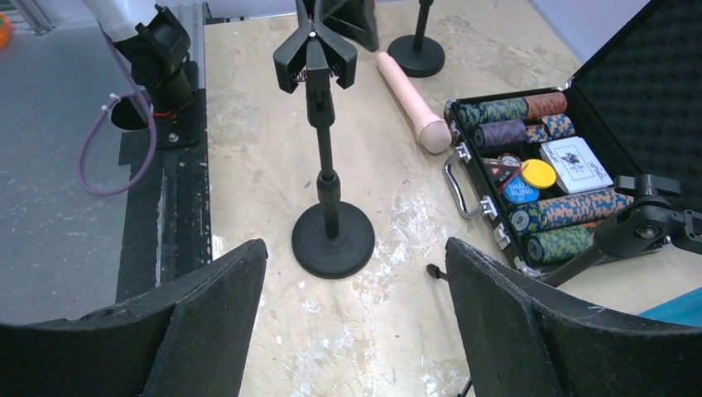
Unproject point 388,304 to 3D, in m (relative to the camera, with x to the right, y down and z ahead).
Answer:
(0.038, 0.124, 0.439)

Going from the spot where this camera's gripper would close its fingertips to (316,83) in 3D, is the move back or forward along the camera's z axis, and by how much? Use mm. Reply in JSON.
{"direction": "forward", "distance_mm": 78}

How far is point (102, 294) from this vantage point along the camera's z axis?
42.9cm

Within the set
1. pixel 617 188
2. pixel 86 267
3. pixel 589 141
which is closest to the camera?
pixel 617 188

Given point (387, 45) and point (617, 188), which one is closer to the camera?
point (617, 188)

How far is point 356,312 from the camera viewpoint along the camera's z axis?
43.4cm

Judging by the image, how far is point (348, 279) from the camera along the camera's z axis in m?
0.455

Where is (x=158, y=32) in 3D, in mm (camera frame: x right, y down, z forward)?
(-267, -229, 476)

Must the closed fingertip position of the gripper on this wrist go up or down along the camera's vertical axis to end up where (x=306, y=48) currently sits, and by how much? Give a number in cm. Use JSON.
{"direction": "up", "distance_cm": 12.2}

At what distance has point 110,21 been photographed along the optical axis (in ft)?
1.462

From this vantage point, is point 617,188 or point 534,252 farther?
point 534,252

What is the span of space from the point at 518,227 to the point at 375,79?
0.358 meters

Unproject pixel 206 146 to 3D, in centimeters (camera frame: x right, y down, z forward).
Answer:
(-23.6, -8.8, 55.8)

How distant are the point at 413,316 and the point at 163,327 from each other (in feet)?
1.279

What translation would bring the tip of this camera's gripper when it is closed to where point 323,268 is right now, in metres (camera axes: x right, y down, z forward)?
(-0.041, 0.055, 0.302)

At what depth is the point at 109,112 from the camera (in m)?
0.579

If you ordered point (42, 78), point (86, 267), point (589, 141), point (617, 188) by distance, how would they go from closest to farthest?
point (617, 188) → point (86, 267) → point (589, 141) → point (42, 78)

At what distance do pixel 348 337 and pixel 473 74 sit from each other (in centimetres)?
51.8

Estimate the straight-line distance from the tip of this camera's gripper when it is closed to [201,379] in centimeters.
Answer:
7.2

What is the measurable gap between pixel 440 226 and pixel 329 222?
0.163 m

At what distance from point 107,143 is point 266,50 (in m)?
0.320

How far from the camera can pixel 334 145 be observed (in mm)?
566

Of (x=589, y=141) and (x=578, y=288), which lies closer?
(x=578, y=288)

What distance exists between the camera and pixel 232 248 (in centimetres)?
47.3

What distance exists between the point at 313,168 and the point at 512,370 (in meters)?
0.479

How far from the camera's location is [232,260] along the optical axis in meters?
0.117

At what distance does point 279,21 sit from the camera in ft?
2.413
